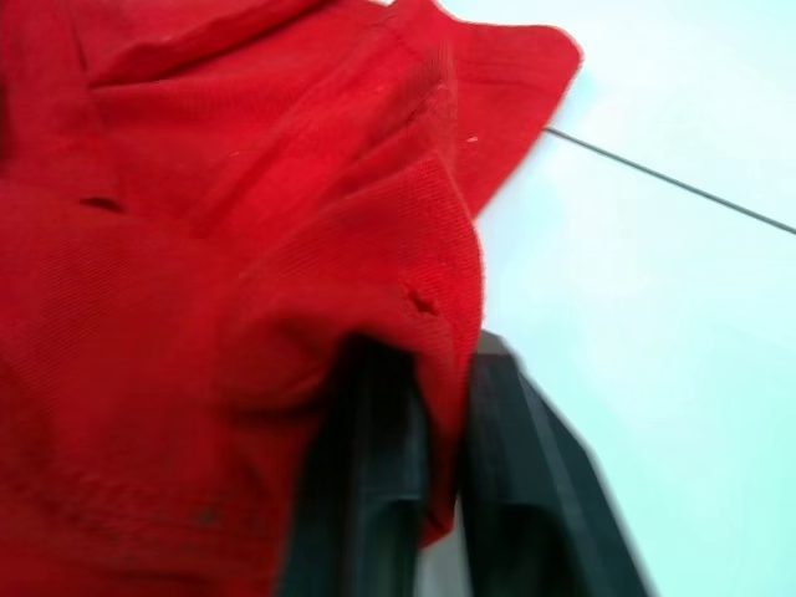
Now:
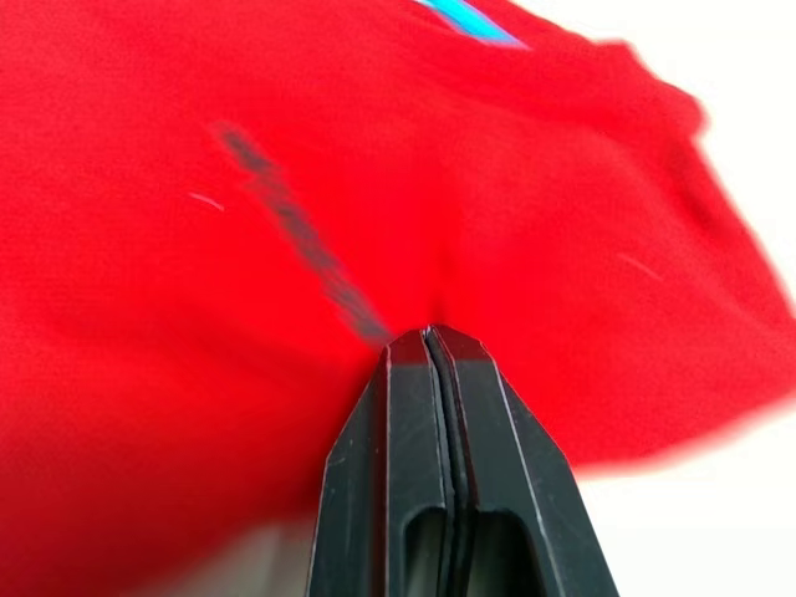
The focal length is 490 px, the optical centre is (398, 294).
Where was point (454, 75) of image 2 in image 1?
out of view
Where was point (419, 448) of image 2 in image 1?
moved
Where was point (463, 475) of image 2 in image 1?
on the gripper
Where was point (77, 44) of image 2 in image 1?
out of view
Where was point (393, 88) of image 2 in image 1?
out of view
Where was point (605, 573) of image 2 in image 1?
on the gripper
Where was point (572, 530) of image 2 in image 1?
on the gripper
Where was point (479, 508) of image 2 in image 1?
on the gripper
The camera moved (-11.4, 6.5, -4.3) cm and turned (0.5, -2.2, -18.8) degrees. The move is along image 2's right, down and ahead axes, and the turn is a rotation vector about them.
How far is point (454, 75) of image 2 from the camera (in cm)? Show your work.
Match in image 1: out of view, so can't triangulate
Depth: about 13.6 cm
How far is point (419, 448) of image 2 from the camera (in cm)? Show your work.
Match in image 1: it moved, so can't triangulate
Depth: about 6.2 cm
